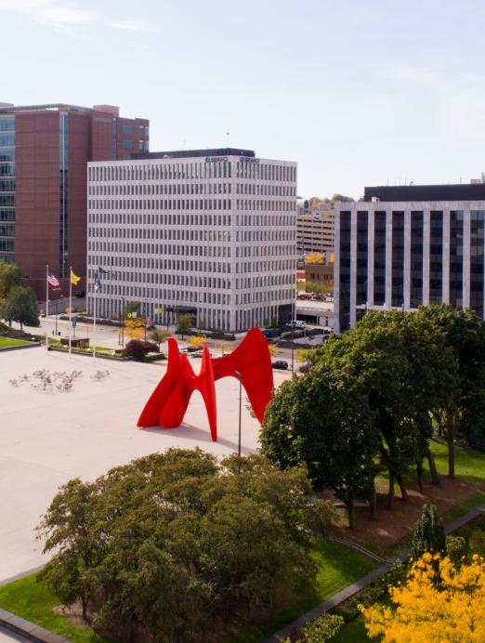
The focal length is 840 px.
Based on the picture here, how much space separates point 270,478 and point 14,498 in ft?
70.0

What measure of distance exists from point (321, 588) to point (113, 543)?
11.9 metres

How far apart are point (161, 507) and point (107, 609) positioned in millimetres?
4856

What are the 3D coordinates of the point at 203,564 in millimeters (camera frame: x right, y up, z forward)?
(-1595, -10049, 34875)

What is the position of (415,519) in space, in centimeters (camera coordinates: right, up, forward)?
(1039, -1189, 5056)

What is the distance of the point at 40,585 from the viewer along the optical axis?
4053cm

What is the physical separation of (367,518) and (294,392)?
30.7ft

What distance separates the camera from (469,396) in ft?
196

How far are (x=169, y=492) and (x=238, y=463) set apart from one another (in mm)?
5911

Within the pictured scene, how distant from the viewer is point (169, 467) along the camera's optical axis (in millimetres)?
39625

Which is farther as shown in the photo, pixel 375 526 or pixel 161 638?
pixel 375 526

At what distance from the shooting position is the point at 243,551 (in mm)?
34406

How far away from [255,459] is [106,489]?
788 cm

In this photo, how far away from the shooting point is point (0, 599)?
128 ft

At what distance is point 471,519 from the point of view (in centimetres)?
5091

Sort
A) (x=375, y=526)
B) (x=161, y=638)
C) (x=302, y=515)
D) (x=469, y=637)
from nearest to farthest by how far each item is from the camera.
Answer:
(x=469, y=637) < (x=161, y=638) < (x=302, y=515) < (x=375, y=526)

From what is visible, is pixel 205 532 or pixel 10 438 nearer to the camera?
pixel 205 532

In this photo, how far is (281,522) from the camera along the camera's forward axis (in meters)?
36.1

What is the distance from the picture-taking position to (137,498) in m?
37.2

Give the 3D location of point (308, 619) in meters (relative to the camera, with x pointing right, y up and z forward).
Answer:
(3.00, -13.43, 38.03)

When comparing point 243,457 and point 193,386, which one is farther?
point 193,386

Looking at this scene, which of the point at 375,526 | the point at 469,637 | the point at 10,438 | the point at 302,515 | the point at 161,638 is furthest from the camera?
the point at 10,438

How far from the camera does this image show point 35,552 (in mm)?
44969
